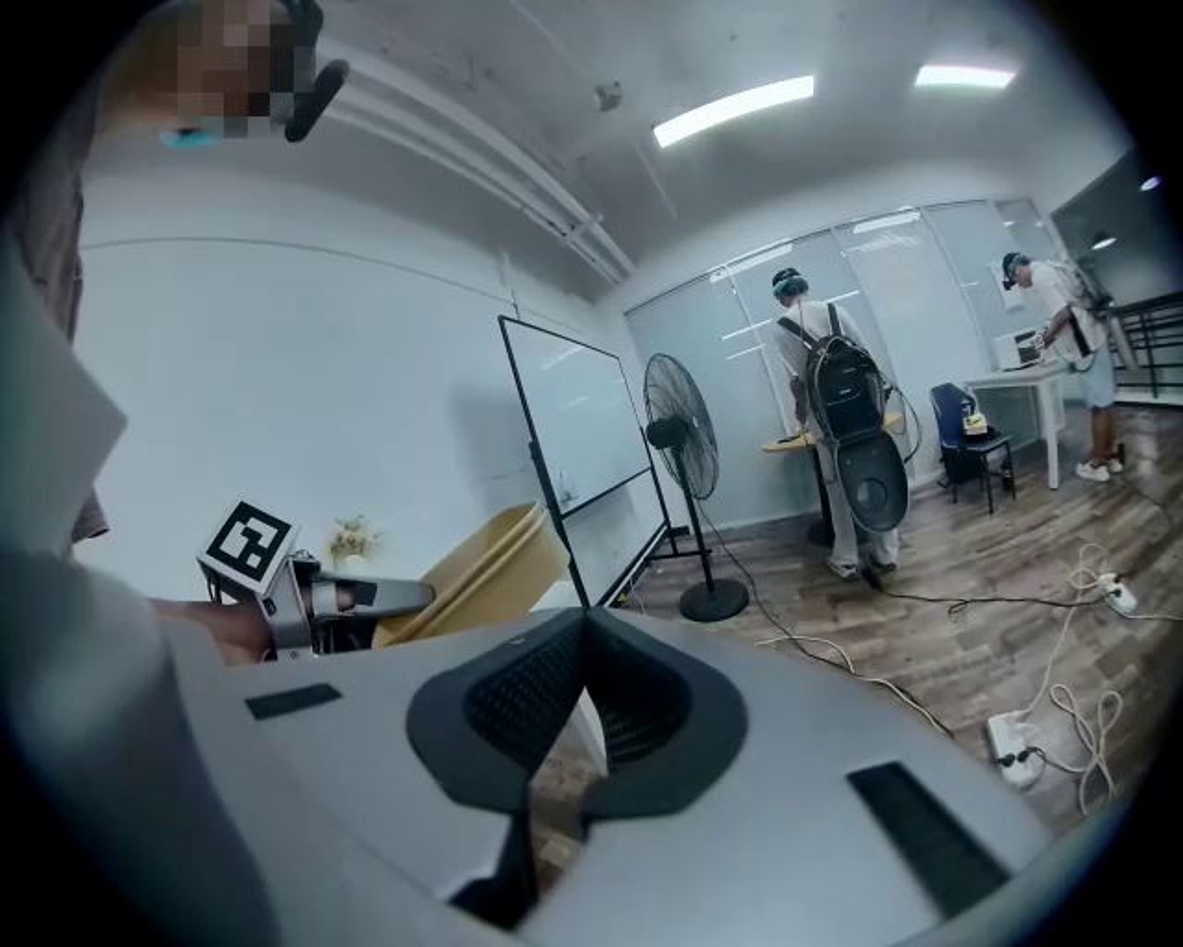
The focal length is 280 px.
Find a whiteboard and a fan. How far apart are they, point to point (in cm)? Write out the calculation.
Whiteboard: at (581, 415), depth ≈ 145.4 cm
Fan: at (679, 430), depth ≈ 142.6 cm
Difference in the image plane ≈ 51.9 cm
Depth difference = 145.4 - 142.6 = 2.8 cm
Straight-line distance = sqrt(difference in the image plane^2 + depth difference^2) = sqrt(51.9^2 + 2.8^2) = 52.0 cm
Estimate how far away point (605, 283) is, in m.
2.742
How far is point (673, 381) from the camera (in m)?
1.413
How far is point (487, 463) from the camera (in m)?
1.249
